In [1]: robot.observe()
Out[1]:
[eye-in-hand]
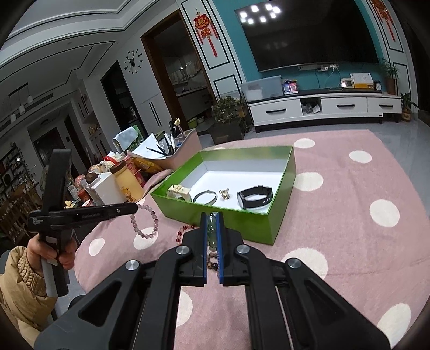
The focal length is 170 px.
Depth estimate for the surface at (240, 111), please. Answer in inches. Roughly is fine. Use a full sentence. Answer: From the lens, the surface at (240, 111) is about 78 inches away.
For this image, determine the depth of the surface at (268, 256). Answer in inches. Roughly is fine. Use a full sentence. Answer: The z-distance from the camera to the surface at (268, 256) is 9 inches.
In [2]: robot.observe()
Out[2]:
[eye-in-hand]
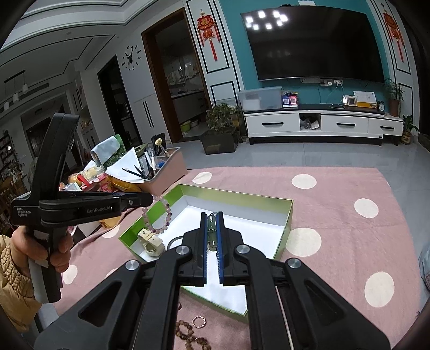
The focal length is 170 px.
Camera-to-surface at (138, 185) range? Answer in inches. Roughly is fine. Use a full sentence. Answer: In this image, the depth of the surface at (138, 185) is roughly 21 inches.
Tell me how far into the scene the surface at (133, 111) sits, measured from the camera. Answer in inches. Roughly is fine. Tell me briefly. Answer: The depth at the surface at (133, 111) is 110 inches.
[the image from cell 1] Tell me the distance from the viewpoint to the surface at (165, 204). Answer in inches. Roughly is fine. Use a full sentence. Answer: The estimated depth of the surface at (165, 204) from the camera is 14 inches.
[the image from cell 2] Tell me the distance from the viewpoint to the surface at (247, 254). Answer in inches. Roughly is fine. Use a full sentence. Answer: Along the camera's viewing axis, the surface at (247, 254) is 3 inches out.
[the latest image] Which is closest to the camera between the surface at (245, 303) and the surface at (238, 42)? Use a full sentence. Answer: Between the surface at (245, 303) and the surface at (238, 42), the lens is nearest to the surface at (245, 303).
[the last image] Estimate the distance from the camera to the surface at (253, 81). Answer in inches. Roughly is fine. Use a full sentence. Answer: From the lens, the surface at (253, 81) is about 69 inches away.
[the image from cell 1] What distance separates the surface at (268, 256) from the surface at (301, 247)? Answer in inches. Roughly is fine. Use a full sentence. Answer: Between the surface at (268, 256) and the surface at (301, 247), the distance is 2 inches.
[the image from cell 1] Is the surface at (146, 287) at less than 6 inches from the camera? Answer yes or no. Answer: Yes
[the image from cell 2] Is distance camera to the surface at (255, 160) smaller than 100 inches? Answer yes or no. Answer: Yes
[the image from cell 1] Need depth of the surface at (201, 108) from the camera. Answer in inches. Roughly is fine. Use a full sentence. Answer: The distance between the camera and the surface at (201, 108) comes out to 144 inches.
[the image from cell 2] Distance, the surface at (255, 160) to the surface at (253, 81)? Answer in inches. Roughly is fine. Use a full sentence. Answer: The surface at (255, 160) and the surface at (253, 81) are 40 inches apart.
